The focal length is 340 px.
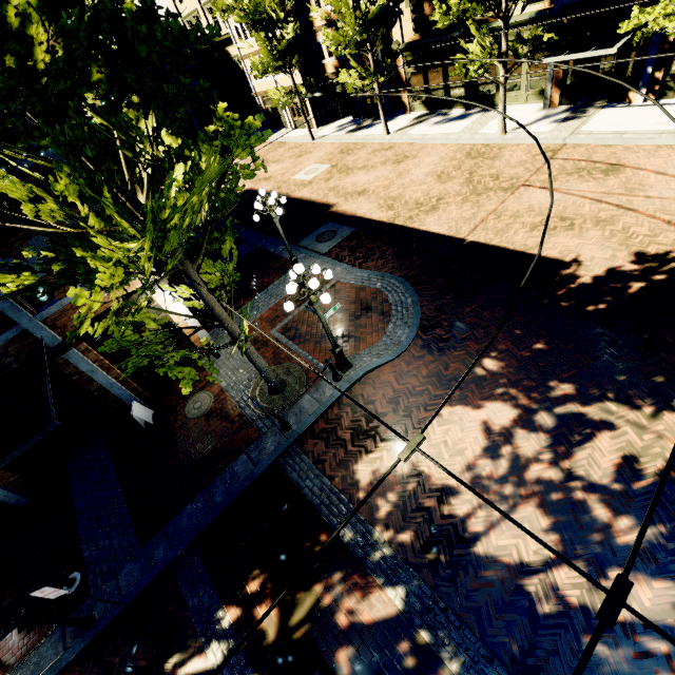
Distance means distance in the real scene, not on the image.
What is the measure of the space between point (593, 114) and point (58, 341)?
76.3 ft

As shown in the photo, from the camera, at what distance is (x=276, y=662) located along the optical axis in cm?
593

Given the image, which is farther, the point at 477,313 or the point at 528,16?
the point at 528,16

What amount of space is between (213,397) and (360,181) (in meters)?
14.6

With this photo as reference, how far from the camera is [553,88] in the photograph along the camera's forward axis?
17.3m

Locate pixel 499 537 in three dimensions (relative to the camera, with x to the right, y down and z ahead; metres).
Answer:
(2.96, 3.66, 6.18)

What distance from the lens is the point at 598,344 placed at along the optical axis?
8.19m

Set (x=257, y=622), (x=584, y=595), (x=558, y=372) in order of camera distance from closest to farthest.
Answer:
(x=257, y=622)
(x=584, y=595)
(x=558, y=372)

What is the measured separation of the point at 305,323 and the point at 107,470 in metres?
7.46

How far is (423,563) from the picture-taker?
20.5 feet

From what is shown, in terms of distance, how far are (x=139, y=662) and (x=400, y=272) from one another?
12.2m

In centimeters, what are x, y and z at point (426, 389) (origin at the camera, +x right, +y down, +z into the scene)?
(231, 135, 875)

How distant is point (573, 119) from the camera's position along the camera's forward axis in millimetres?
16172

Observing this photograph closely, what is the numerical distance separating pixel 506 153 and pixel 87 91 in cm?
1744

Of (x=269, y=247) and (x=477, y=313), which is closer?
(x=477, y=313)

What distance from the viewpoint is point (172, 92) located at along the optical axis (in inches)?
165

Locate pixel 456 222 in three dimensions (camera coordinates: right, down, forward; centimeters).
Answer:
(477, -464, 1356)

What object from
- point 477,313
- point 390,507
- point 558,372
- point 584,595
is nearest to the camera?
point 584,595

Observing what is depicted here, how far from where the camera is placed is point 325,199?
18953mm

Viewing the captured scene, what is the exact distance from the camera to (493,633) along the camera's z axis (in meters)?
5.36

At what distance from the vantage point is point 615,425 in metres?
6.87

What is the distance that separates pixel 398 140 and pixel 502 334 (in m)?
17.6

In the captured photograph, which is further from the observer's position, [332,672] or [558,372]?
[558,372]
